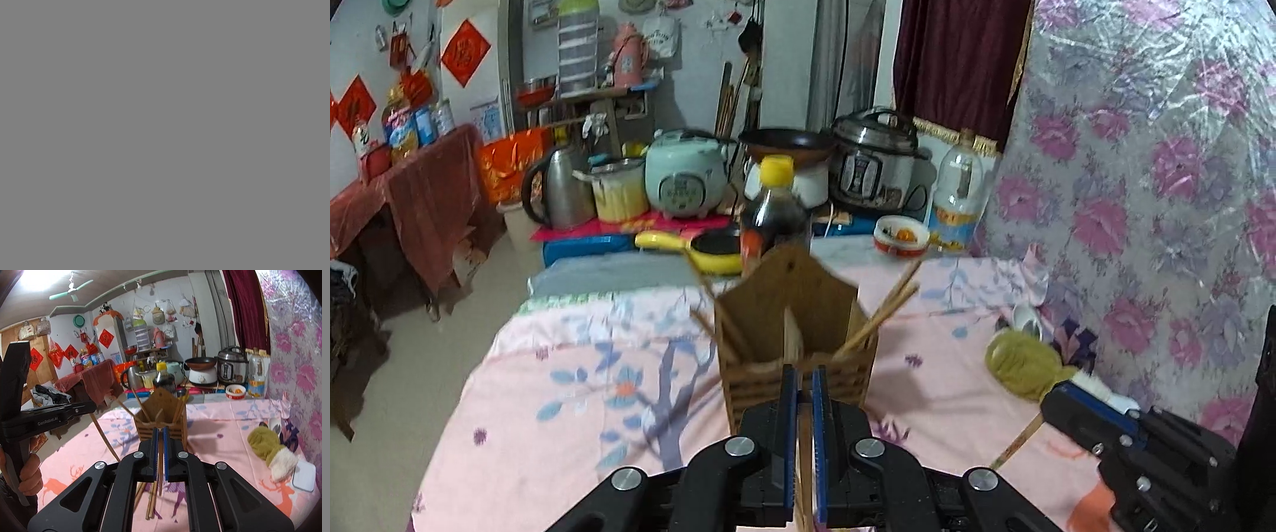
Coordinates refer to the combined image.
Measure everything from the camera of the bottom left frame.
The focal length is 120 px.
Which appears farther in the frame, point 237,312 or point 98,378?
point 98,378

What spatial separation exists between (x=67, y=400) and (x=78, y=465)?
5.207 feet

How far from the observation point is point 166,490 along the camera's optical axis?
0.795 feet

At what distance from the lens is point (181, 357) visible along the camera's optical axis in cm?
237.0

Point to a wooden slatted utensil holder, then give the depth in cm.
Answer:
[161, 419], 35.6 cm

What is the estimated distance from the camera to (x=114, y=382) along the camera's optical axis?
215.9 centimetres

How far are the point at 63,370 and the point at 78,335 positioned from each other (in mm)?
954

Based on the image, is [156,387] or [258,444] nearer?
[258,444]

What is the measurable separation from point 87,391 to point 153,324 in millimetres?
1744

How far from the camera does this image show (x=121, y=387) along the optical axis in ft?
7.919

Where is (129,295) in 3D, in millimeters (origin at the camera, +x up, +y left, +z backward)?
(2222, 691, -1919)

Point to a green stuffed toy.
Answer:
[268, 445]

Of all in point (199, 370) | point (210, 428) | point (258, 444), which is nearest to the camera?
point (258, 444)

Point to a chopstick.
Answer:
(161, 471)

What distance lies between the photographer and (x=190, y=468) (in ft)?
0.209

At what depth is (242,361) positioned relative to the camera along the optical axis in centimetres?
71.8

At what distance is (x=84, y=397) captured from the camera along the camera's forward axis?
2.294 meters

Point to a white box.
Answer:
[304, 476]

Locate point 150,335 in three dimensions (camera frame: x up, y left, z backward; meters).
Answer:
(1.255, 0.210, -2.210)

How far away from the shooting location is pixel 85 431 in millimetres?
555

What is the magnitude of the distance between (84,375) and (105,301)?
2036mm
